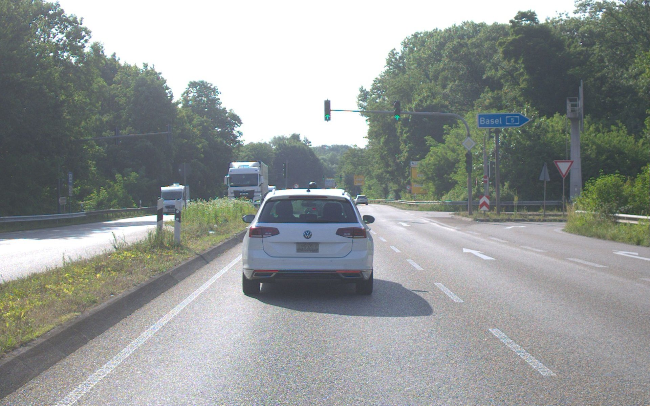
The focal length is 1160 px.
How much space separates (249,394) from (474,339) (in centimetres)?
373

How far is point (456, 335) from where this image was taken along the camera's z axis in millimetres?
11986

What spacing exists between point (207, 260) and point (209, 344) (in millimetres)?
10974

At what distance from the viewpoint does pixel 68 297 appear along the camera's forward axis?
44.4 feet

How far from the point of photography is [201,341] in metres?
11.5

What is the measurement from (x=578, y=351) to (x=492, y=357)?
953mm

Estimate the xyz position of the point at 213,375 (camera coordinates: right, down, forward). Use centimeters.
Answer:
(-88, 142, 934)

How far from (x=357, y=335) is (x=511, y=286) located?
259 inches

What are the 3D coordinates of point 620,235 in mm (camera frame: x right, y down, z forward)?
(9364, 1137, 36529)

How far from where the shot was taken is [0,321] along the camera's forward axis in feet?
36.8

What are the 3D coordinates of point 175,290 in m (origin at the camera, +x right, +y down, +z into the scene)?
(-2.11, 1.31, 16.62)

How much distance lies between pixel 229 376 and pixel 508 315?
18.4ft

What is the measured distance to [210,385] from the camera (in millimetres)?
8905

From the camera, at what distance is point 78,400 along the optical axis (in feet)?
27.0

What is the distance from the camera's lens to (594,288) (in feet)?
59.0

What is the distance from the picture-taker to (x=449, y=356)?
10473mm

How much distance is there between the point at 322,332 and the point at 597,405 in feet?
14.6

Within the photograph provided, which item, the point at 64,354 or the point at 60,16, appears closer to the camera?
the point at 64,354

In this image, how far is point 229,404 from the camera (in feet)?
26.7

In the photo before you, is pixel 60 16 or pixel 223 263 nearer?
pixel 223 263

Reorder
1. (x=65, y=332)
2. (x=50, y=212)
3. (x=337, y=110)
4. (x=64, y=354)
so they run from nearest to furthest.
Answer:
1. (x=64, y=354)
2. (x=65, y=332)
3. (x=337, y=110)
4. (x=50, y=212)

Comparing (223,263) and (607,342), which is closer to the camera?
(607,342)

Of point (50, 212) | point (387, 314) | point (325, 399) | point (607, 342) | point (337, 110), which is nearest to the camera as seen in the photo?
point (325, 399)
